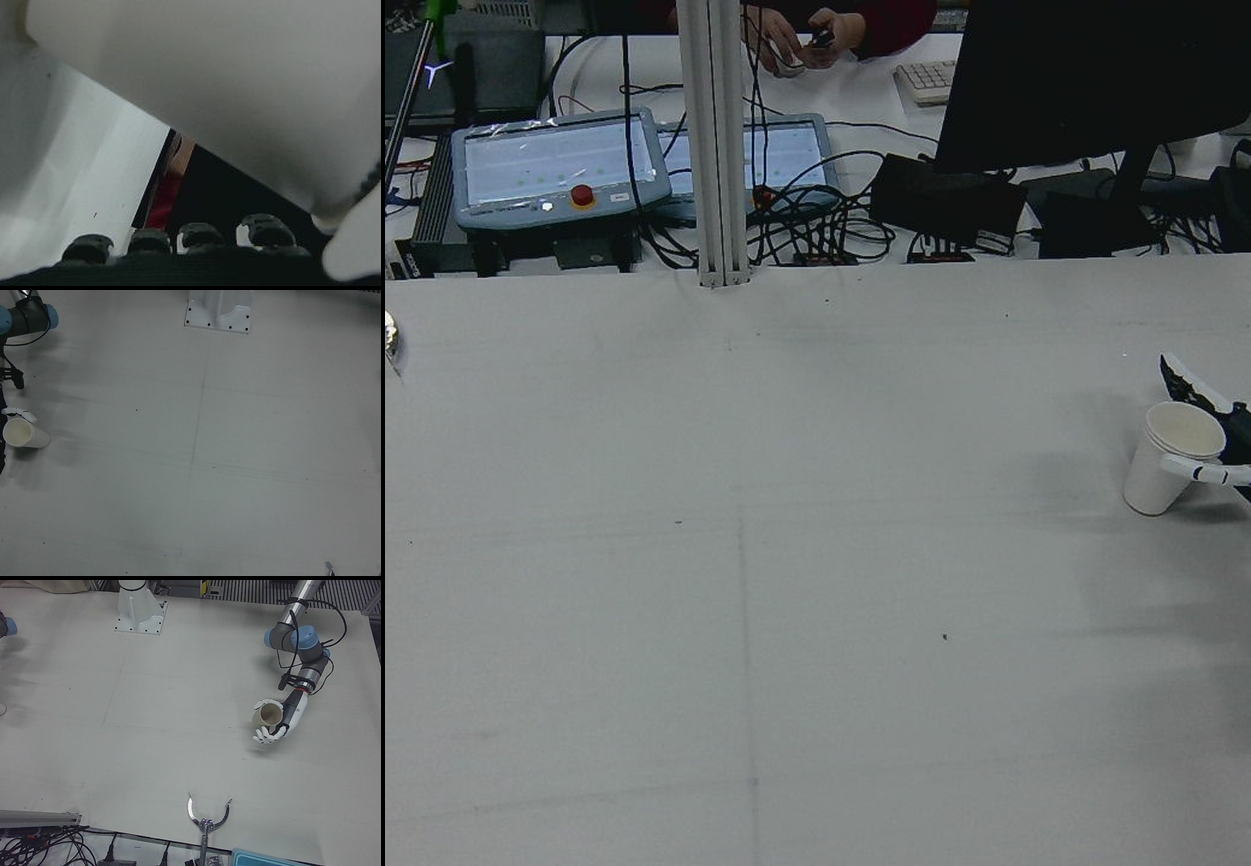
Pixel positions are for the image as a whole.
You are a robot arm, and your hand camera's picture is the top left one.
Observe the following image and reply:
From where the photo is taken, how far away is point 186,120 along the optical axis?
0.14m

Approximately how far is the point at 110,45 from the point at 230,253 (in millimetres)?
66

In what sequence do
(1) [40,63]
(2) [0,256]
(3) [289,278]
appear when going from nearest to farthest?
(3) [289,278] < (1) [40,63] < (2) [0,256]

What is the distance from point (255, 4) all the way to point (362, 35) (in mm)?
23

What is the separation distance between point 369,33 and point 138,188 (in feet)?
1.30

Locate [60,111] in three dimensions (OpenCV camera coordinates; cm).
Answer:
(-5.3, -1.3, 21.7)

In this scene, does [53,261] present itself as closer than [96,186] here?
Yes

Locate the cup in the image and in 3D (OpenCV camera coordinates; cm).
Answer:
[235, 99], at (1.1, -1.0, 12.8)

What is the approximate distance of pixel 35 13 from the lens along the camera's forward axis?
148 mm

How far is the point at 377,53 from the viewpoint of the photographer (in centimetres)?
10.7

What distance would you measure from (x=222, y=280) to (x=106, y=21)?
7.4cm

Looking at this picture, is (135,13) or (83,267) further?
(135,13)

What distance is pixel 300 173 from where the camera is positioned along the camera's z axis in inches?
4.66

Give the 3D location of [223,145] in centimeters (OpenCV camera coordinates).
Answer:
(0.8, 0.0, 13.8)

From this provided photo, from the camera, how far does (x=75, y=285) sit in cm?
9.3

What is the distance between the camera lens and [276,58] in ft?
0.37

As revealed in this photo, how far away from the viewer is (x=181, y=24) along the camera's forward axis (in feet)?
0.39

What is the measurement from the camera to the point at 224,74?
0.12 meters
